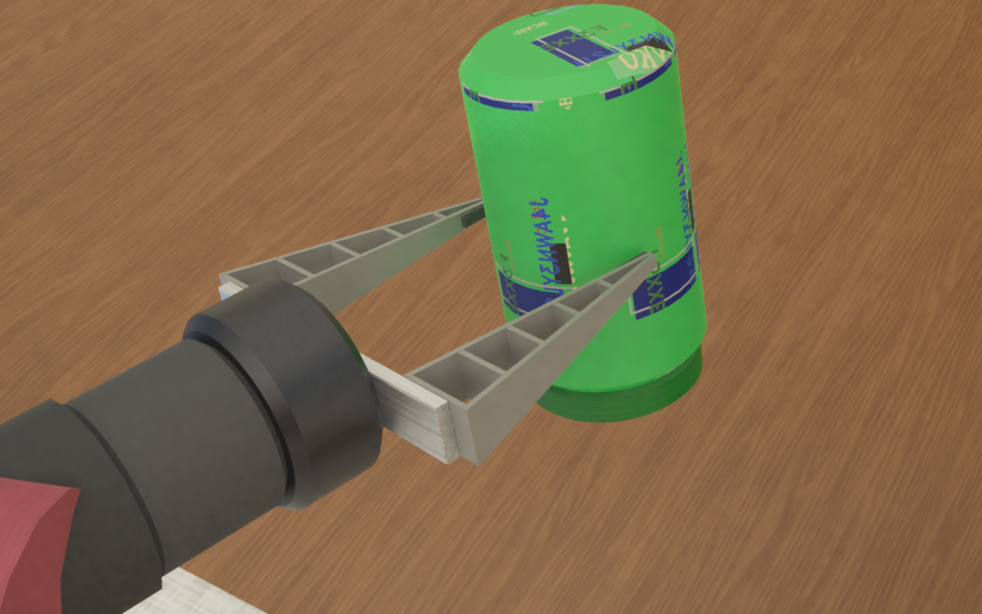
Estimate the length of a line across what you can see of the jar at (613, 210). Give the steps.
Real span ≈ 7.8 cm
Endpoints: (488, 225), (693, 202)
Span in pixels = sqrt((693 - 488)^2 + (225 - 202)^2) = 206 px
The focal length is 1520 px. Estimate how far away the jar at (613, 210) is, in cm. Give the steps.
Depth = focal length * real span / span in pixels = 1520 * 7.8 / 206 = 57.6 cm
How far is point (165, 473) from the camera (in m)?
0.465
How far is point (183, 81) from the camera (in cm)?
231.9
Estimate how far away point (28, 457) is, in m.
0.452
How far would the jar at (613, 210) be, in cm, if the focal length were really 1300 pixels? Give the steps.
Depth = focal length * real span / span in pixels = 1300 * 7.8 / 206 = 49.2 cm
